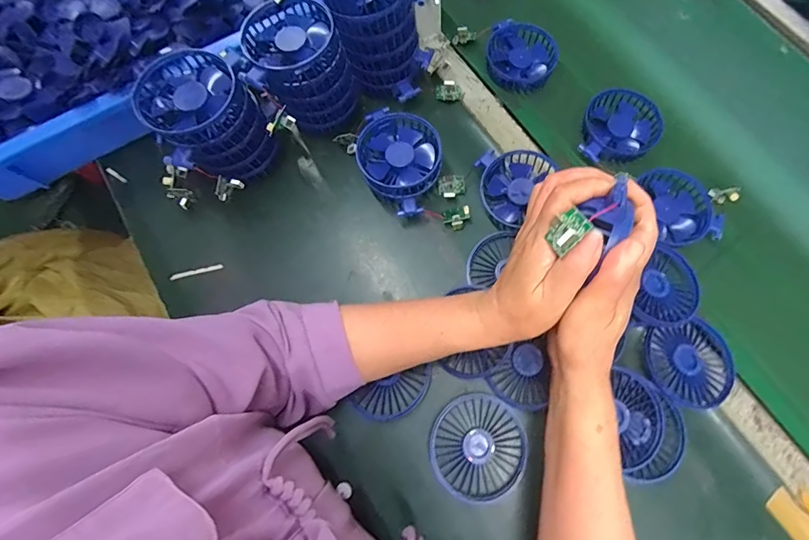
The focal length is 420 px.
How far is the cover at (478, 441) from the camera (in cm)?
39.9
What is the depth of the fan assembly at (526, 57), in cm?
54.2
